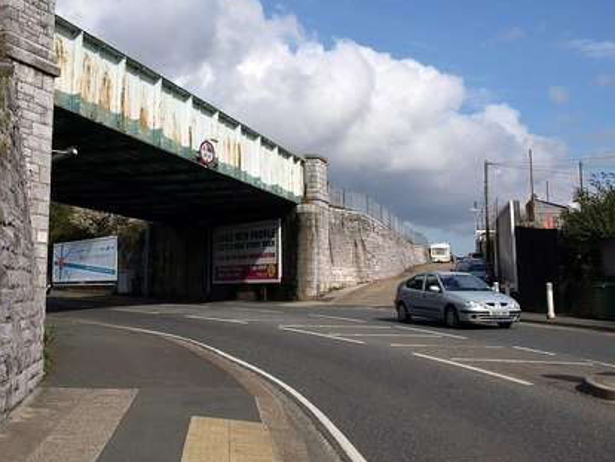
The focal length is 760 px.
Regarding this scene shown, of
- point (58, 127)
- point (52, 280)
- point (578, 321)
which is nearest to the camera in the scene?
point (58, 127)

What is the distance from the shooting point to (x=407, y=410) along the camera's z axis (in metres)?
9.04

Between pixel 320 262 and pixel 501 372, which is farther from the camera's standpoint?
pixel 320 262

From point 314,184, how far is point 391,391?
25.9 meters

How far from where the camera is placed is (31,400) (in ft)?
28.2

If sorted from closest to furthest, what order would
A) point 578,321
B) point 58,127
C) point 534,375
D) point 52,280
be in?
point 534,375 < point 58,127 < point 578,321 < point 52,280

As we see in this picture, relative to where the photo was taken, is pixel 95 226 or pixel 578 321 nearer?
pixel 578 321

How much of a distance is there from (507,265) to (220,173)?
11934mm

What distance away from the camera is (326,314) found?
26.0m

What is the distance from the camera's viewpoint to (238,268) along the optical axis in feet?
125

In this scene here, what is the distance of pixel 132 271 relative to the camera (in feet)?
147

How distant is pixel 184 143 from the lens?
78.0 ft

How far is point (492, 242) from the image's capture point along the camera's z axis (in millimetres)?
44234

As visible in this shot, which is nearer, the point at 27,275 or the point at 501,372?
the point at 27,275

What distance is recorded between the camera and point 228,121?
27146 millimetres

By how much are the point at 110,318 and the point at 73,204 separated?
12714 millimetres

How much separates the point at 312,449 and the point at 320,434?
642 mm

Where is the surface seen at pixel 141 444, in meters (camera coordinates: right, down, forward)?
(-1.48, 1.90, 6.85)

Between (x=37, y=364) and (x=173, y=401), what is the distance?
2.02 metres

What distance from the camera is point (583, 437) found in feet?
25.2

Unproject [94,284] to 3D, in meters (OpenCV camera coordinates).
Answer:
(-13.71, 3.45, 48.63)

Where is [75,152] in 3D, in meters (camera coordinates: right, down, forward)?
(-4.71, -1.59, 15.15)

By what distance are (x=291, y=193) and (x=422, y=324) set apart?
14629 mm
